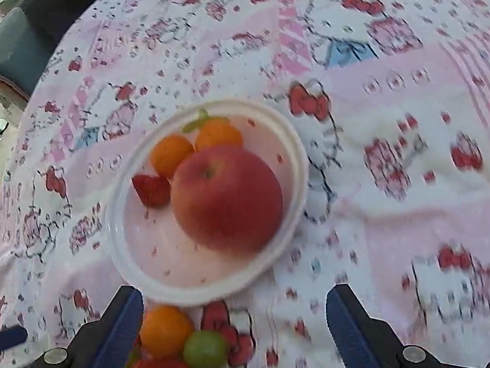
For my lab report, what is the width of the red apple?
A) 8.2 centimeters B) 11.6 centimeters
Answer:
A)
i need the depth for the red apple
A) 10.6 centimeters B) 21.7 centimeters
Answer:
B)
which is deeper the patterned cloth or the white plate
A) the white plate B) the patterned cloth
Answer:
A)
Say the depth of the strawberry.
A) 30.0 centimeters B) 14.8 centimeters
Answer:
A)
